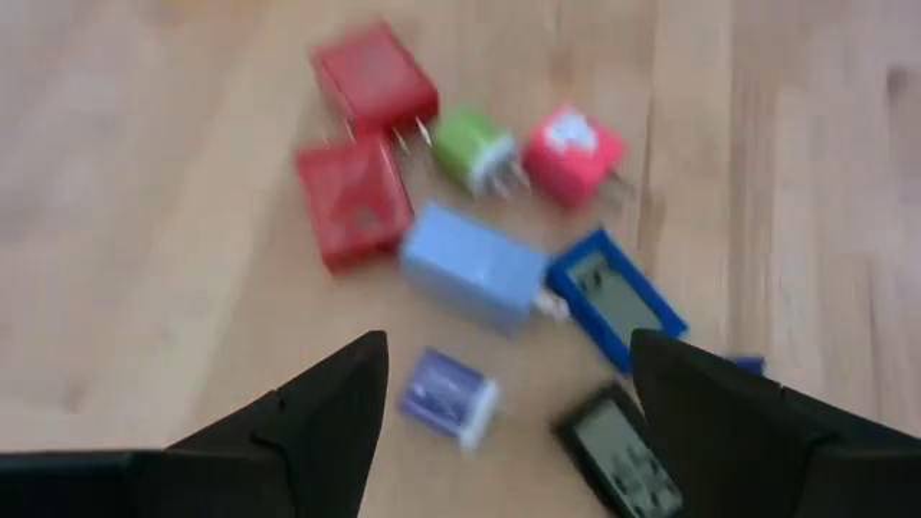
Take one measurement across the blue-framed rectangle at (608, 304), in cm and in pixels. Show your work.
Real span: about 3.9 cm
Edge pixels: (582, 328), (644, 275)
Apparent span = sqrt((644 - 582)^2 + (328 - 275)^2) = 82 px
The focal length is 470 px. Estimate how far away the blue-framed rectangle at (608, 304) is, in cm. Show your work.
Distance from the camera = focal length * real span / apparent span = 470 * 3.9 / 82 = 22.4 cm
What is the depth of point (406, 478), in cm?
19.8
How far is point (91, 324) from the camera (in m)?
0.212
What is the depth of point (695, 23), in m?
0.289
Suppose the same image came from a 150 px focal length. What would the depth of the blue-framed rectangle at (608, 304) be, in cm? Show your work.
Distance from the camera = focal length * real span / apparent span = 150 * 3.9 / 82 = 7.1 cm
